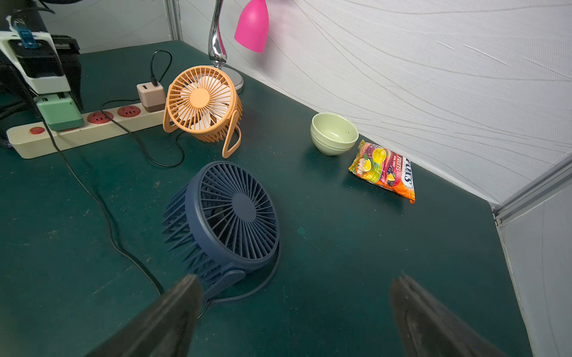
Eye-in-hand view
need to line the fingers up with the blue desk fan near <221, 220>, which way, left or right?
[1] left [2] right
1
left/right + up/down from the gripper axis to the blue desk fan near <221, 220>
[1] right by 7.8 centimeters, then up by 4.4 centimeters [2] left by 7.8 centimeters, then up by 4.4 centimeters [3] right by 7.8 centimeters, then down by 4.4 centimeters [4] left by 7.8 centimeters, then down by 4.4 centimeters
4
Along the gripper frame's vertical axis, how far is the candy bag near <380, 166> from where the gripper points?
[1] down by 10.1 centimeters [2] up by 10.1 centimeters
1
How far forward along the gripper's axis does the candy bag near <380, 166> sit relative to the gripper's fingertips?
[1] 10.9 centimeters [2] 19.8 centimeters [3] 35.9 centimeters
3
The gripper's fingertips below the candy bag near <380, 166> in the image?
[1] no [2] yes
2
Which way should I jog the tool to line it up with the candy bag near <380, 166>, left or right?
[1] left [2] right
2
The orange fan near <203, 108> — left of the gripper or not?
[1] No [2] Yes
2
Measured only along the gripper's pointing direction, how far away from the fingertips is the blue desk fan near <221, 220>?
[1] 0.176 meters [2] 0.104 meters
2
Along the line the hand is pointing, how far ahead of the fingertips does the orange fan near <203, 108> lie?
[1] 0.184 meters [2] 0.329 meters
2
